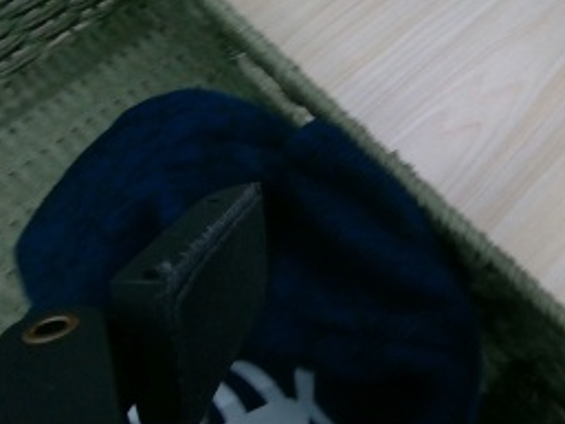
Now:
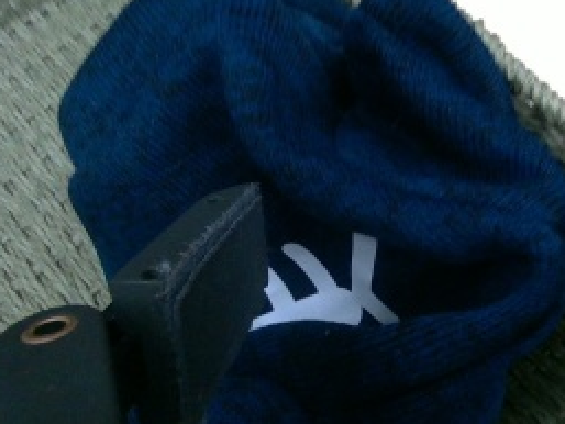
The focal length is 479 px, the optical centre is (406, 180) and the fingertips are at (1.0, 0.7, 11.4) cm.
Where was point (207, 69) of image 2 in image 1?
[146, 220]
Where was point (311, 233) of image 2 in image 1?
[254, 354]
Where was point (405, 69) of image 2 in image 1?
[322, 212]
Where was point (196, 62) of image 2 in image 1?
[137, 214]
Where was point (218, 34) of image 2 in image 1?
[156, 189]
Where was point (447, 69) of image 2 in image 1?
[362, 205]
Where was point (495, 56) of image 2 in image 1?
[407, 186]
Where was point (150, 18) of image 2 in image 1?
[96, 172]
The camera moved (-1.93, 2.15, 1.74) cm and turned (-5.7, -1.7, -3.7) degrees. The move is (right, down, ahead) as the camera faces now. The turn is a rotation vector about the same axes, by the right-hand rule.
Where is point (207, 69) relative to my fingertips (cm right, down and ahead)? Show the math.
In image 1: (146, 220)
Lens distortion: small
Corrected for the turn = (146, 220) rotated by (5.7, 1.7, 3.7) degrees = (164, 156)
Shift in y = 156 − 69 = 87 px
Pixels from centre = 156 − 180 = -24 px
Depth = (focal length × move down − pixels from centre × move ahead) / shift = (479 × 2.15 − (-24) × 1.74) / 87 = (1029.85 − (-41.76)) / 87 = 1071.61 / 87 = 12.3 cm
Right of the camera = (x − centre x) × depth / focal length = (207 − 406) × 12.3 / 479 = -5.1 cm
Down from the camera = (y − centre y) × depth / focal length = (69 − 180) × 12.3 / 479 = -2.9 cm
Offset = (right, down, depth) − fingertips = (-5.1, -2.9, 12.3) − (1.0, 0.7, 11.4) = (-6.1, -3.6, 0.9) cm
Would the fingertips close on that exact spot? no
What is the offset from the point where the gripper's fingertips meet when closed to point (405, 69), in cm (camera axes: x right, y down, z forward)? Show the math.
In image 1: (322, 212)
Lens distortion: small
Corrected for the turn = (322, 212) rotated by (5.7, 1.7, 3.7) degrees = (336, 159)
Shift in y = 159 − 69 = 90 px
Pixels from centre = 159 − 180 = -21 px
Depth = (focal length × move down − pixels from centre × move ahead) / shift = (479 × 2.15 − (-21) × 1.74) / 90 = (1029.85 − (-36.54)) / 90 = 1066.39 / 90 = 11.8 cm
Right of the camera = (x − centre x) × depth / focal length = (405 − 406) × 11.8 / 479 = 0.0 cm
Down from the camera = (y − centre y) × depth / focal length = (69 − 180) × 11.8 / 479 = -2.7 cm
Offset = (right, down, depth) − fingertips = (0.0, -2.7, 11.8) − (1.0, 0.7, 11.4) = (-1.0, -3.4, 0.4) cm
Would the fingertips close on that exact spot? no
